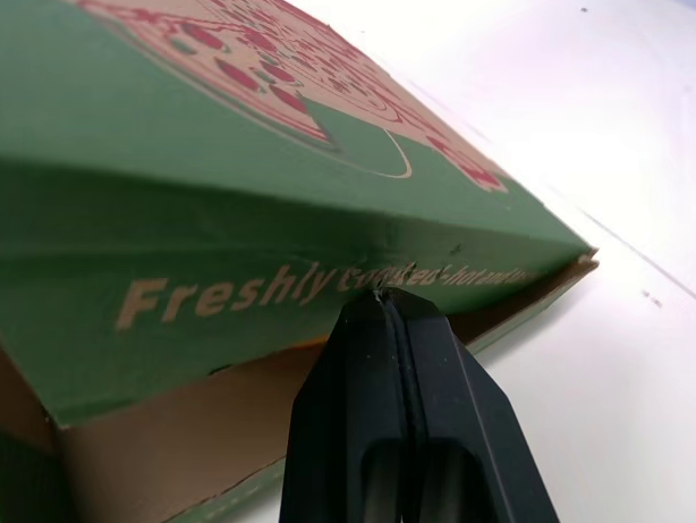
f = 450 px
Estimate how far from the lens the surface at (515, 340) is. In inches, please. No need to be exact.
Maybe 8 in.
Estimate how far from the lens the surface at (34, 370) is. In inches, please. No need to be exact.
Maybe 2 in.
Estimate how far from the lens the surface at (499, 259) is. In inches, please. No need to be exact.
Maybe 5 in.
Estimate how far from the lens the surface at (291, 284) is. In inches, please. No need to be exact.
Maybe 3 in.
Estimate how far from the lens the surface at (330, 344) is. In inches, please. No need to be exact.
Maybe 3 in.
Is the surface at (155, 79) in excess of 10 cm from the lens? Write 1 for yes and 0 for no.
0
